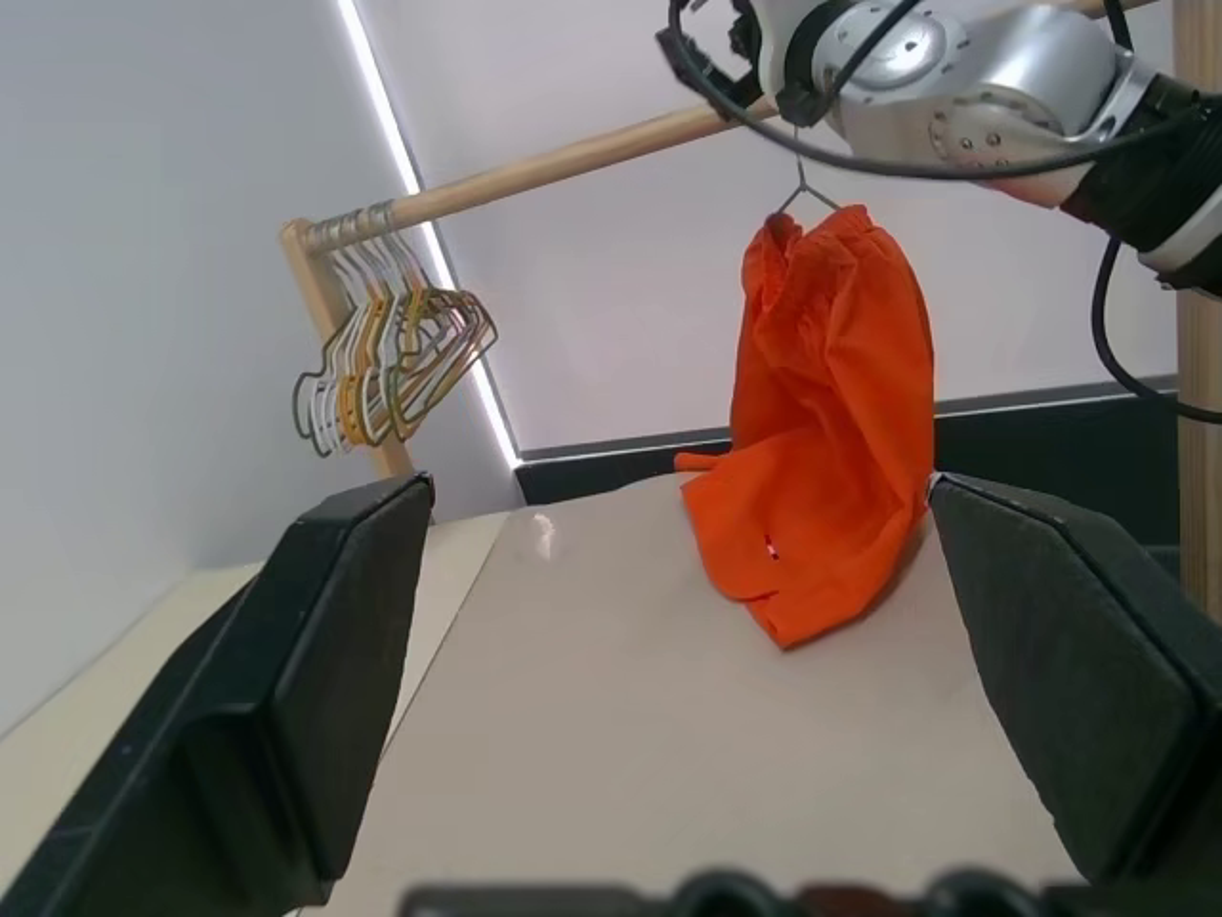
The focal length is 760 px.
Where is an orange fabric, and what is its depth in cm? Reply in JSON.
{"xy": [804, 516], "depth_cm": 55.2}
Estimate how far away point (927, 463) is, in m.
0.46
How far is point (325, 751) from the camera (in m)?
0.07
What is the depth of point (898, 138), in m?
0.32
